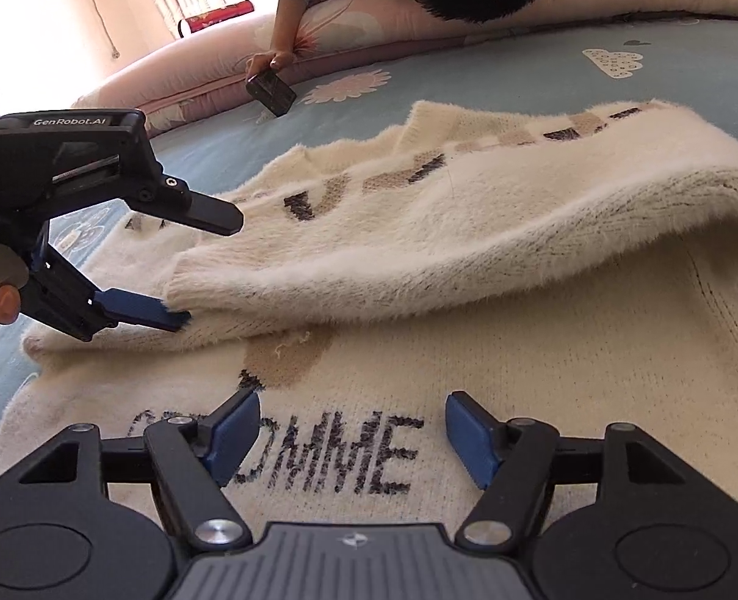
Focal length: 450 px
Q: closer to camera: point <312, 238> or point <167, 99>? Tell me briefly.
A: Comparing point <312, 238> with point <167, 99>, the nearer to the camera is point <312, 238>.
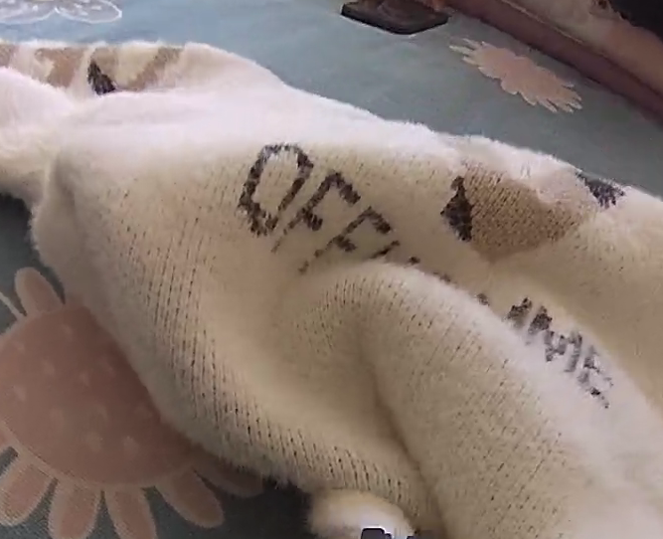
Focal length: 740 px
Q: closer to camera: point <563, 506> or point <328, 321>? Tell me briefly.
A: Comparing point <563, 506> with point <328, 321>, the nearer to the camera is point <563, 506>.
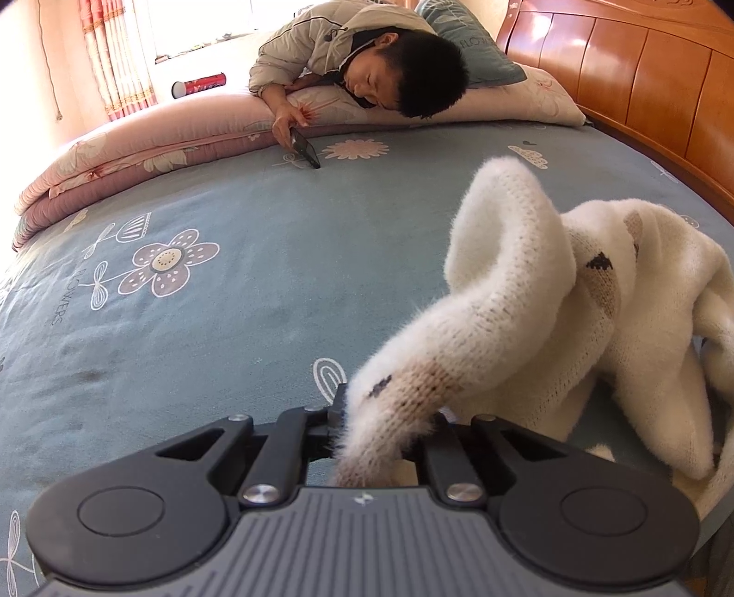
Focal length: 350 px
Q: closer to camera: point <570, 147> or point <421, 222>? Tell me briefly.
A: Comparing point <570, 147> with point <421, 222>, the nearer to the camera is point <421, 222>.
